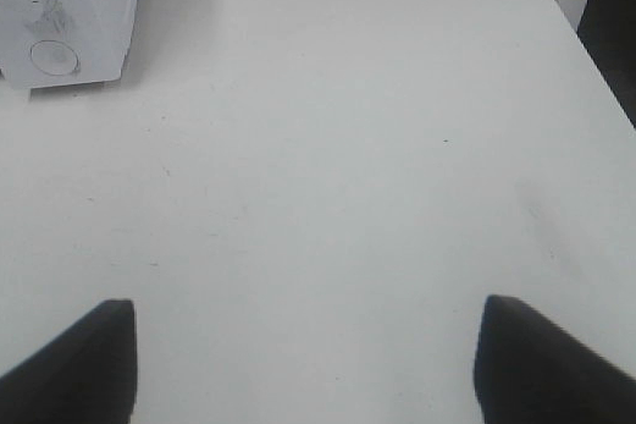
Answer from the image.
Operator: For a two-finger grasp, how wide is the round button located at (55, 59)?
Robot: My estimate is 3.6 centimeters.
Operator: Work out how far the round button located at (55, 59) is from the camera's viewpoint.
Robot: Maybe 49.5 centimeters.
